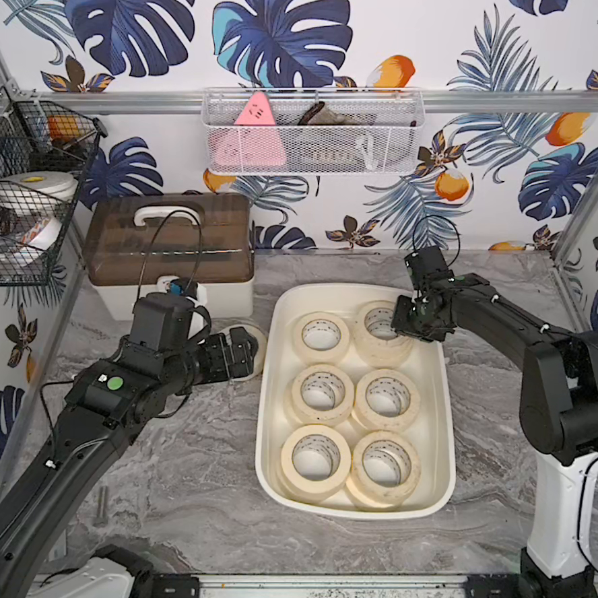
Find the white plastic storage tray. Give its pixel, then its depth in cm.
(351, 422), 93.2 cm
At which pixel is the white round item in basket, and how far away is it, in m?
(31, 193), 0.806 m
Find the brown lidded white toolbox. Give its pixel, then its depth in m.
(211, 245), 0.934 m
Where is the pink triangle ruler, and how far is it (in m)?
(254, 141), 0.885 m
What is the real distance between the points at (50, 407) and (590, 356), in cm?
91.1
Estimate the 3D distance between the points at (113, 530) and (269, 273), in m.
0.63
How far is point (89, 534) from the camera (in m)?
0.83
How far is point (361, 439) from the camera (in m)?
0.85
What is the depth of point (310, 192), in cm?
113.3
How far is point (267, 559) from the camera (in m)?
0.81
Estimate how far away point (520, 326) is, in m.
0.62
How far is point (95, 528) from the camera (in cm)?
83.2
